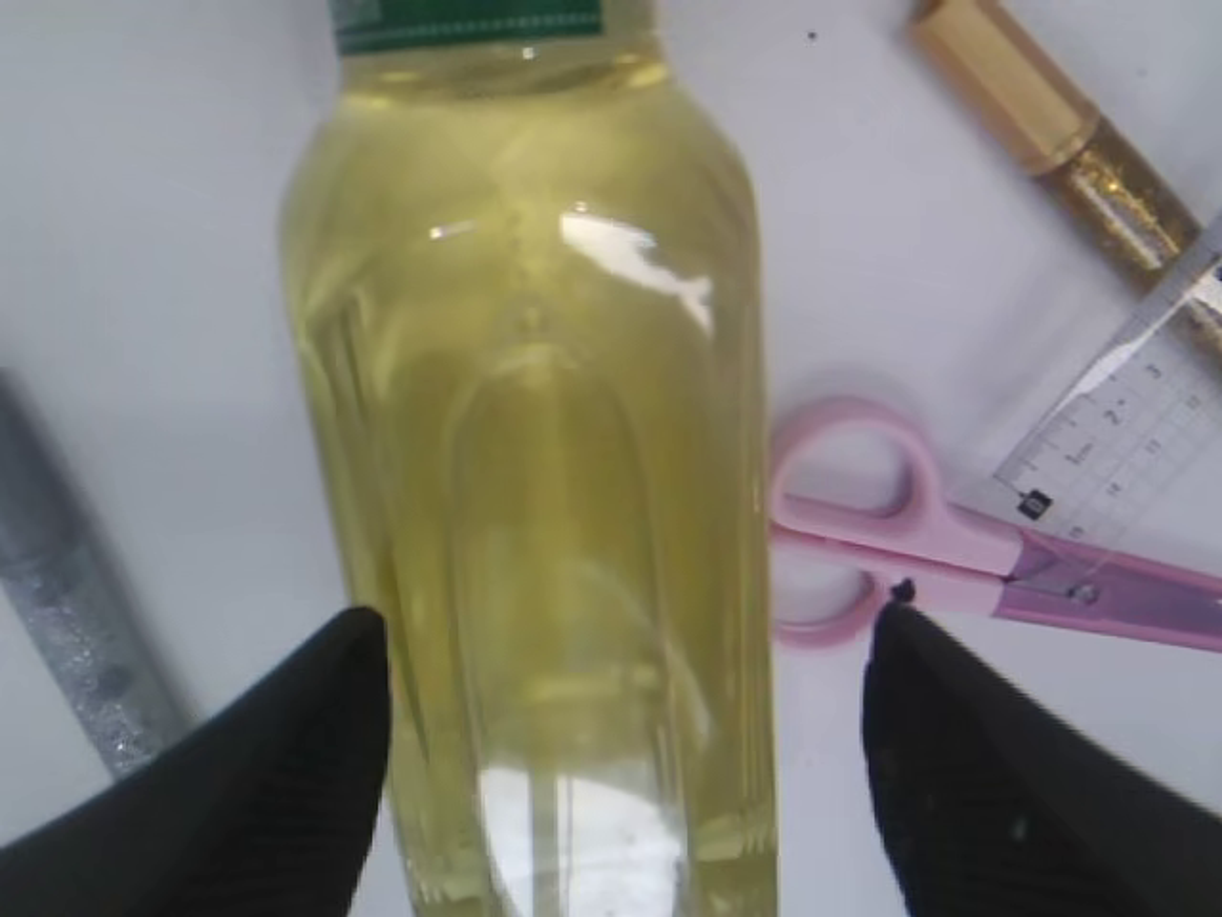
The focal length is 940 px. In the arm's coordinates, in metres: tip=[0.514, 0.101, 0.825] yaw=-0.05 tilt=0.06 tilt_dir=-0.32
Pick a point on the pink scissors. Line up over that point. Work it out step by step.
Pink scissors: pixel (974, 564)
Where the gripper would land: (610, 499)
Offset right in the picture ≈ 0.070 m
Offset up in the picture ≈ -0.013 m
Picture right, in the arm's axes = (cos(yaw), sin(yaw)) = (cos(-0.05), sin(-0.05)) = (0.999, -0.050)
Picture up, in the arm's axes = (-sin(yaw), cos(yaw)) = (0.050, 0.999)
Move = offset right × picture right + offset up × picture up = 0.070 × (0.999, -0.050) + (-0.013) × (0.050, 0.999) = (0.069, -0.016) m
Goal = tip + move = (0.514, 0.101) + (0.069, -0.016) = (0.583, 0.085) m
Length of the move = √(0.069² + (-0.016)²) = 0.071 m
Lined up already (within 0.02 m)? 0.071 ≥ 0.02, so no
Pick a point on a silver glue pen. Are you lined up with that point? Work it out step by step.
Silver glue pen: pixel (62, 583)
Where the gripper would land: (610, 499)
Offset right in the picture ≈ -0.094 m
Offset up in the picture ≈ -0.008 m
Picture right, in the arm's axes = (cos(yaw), sin(yaw)) = (cos(-0.05), sin(-0.05)) = (0.999, -0.050)
Picture up, in the arm's axes = (-sin(yaw), cos(yaw)) = (0.050, 0.999)
Move = offset right × picture right + offset up × picture up = -0.094 × (0.999, -0.050) + (-0.008) × (0.050, 0.999) = (-0.094, -0.003) m
Goal = tip + move = (0.514, 0.101) + (-0.094, -0.003) = (0.420, 0.098) m
Length of the move = √((-0.094)² + (-0.003)²) = 0.094 m
Lined up (within 0.02 m)? 0.094 ≥ 0.02, so no
